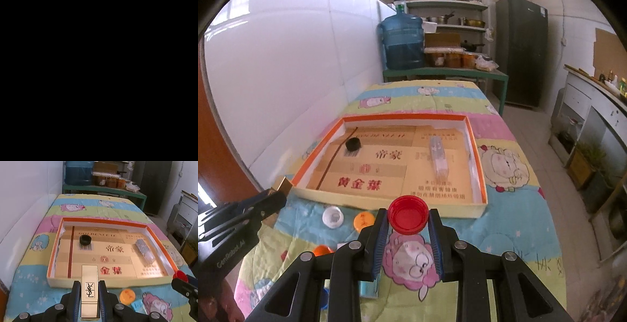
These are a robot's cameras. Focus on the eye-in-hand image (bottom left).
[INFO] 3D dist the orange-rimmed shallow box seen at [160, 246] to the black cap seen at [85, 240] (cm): 22.5
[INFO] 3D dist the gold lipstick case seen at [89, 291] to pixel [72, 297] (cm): 2.7
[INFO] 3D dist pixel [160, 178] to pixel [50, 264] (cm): 233.3
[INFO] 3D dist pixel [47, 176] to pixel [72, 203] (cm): 19.2
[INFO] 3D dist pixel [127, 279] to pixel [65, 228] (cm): 24.6
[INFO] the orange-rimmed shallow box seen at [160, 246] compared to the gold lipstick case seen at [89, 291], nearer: gold lipstick case
